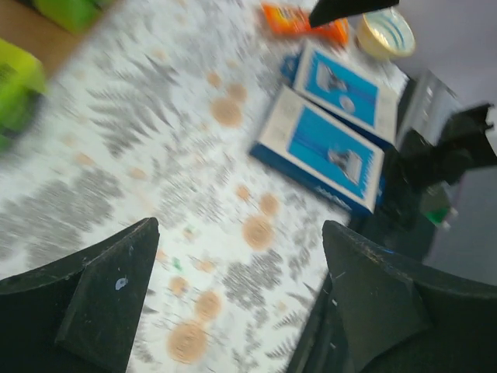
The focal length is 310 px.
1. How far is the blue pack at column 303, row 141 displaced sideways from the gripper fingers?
8.3 centimeters to the right
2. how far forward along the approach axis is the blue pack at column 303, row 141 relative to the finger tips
23.7 centimeters
